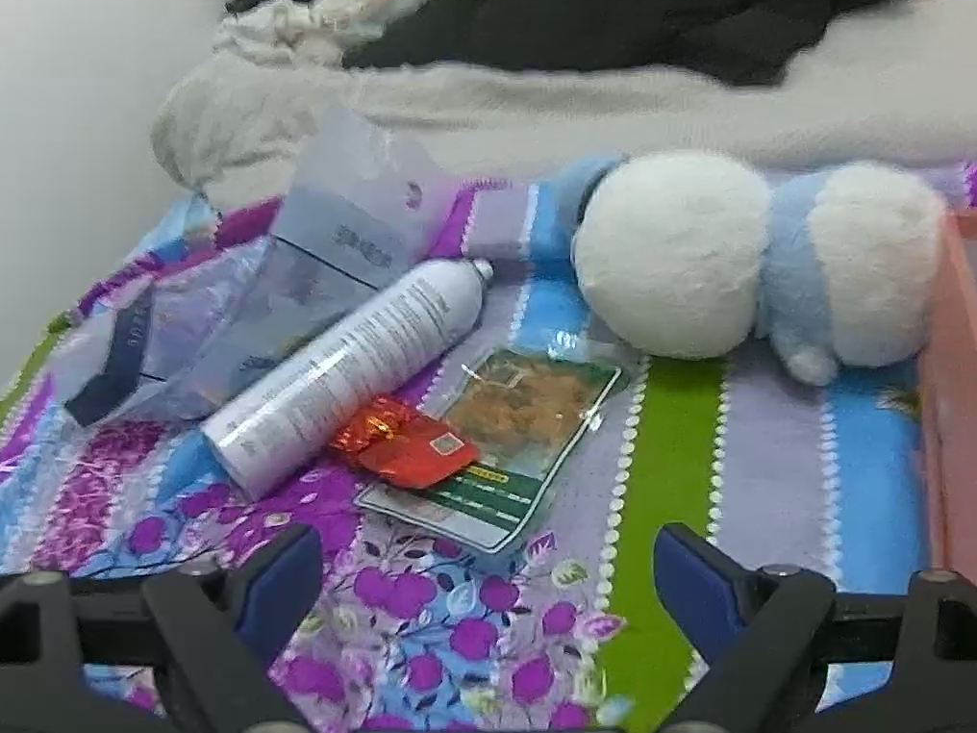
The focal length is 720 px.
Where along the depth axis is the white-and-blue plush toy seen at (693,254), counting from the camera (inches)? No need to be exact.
15
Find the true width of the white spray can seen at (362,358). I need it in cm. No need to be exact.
5
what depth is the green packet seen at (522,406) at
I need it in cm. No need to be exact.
41
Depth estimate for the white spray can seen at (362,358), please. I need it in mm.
446
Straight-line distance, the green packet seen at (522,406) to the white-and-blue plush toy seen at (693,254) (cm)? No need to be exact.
13
